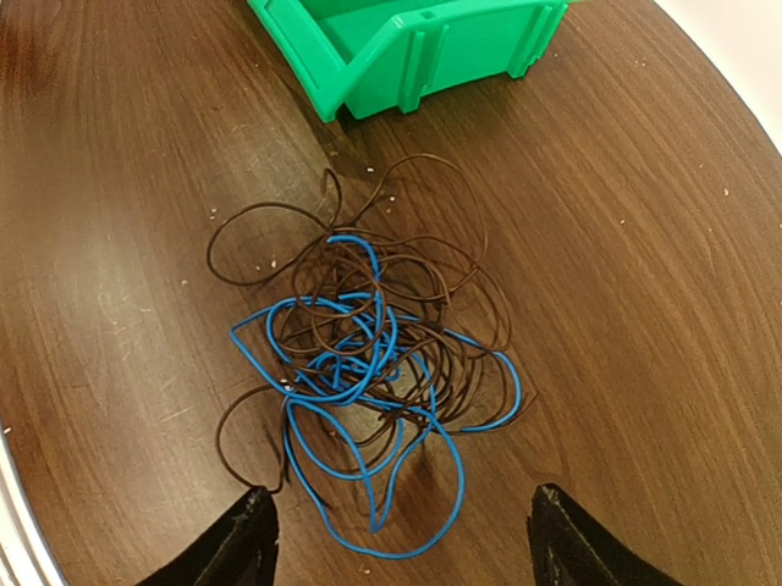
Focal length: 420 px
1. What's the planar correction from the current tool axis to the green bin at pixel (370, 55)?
1.5 cm to the left and 11.9 cm up
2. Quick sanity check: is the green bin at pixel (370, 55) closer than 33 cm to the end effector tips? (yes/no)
Yes
